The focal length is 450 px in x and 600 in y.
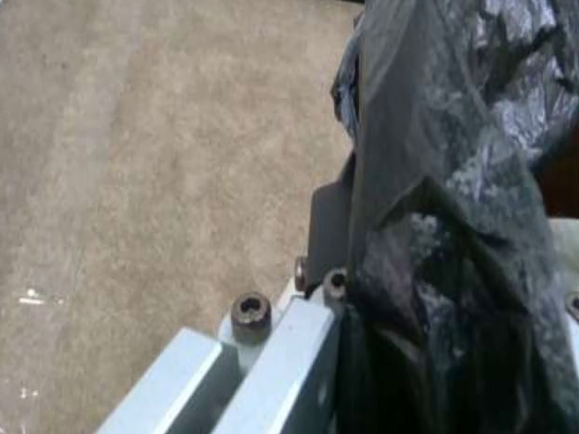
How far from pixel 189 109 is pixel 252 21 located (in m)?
0.278

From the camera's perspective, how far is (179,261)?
58.8 cm

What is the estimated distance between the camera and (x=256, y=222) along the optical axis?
2.121 feet

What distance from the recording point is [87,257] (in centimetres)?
56.7

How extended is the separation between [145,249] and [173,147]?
154 mm

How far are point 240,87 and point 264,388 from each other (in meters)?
0.765

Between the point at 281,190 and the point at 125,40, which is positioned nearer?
the point at 281,190

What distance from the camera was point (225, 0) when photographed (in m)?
0.978

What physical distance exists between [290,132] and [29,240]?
1.281 feet

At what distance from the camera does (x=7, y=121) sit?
2.184ft

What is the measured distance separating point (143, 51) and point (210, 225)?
332 mm

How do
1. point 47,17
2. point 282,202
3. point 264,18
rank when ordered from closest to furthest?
point 282,202 → point 47,17 → point 264,18

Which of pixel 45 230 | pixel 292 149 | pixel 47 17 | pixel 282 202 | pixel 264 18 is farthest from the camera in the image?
pixel 264 18

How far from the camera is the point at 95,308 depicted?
1.749 ft

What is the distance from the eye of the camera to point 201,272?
583 millimetres

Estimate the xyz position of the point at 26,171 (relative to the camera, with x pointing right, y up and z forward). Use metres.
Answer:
(-0.337, 0.046, 0.622)

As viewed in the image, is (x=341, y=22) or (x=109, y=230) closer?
(x=109, y=230)

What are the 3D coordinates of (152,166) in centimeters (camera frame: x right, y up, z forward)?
(-19.2, 5.5, 66.8)

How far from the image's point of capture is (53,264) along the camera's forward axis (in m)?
0.553

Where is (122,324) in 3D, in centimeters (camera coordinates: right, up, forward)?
(-18.1, -8.8, 52.9)

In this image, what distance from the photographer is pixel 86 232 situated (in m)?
0.586

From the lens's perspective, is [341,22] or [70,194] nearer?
[70,194]

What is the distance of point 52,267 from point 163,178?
0.541 feet
